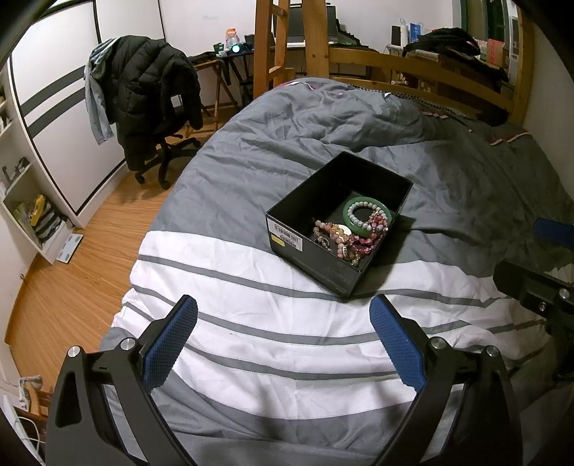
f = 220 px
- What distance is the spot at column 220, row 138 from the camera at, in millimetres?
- 425 mm.
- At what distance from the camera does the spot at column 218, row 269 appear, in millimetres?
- 262 mm.
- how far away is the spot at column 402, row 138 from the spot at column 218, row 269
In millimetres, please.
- 436 mm.
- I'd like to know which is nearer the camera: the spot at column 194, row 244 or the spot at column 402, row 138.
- The spot at column 194, row 244.
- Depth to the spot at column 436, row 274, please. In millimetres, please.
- 228 mm.
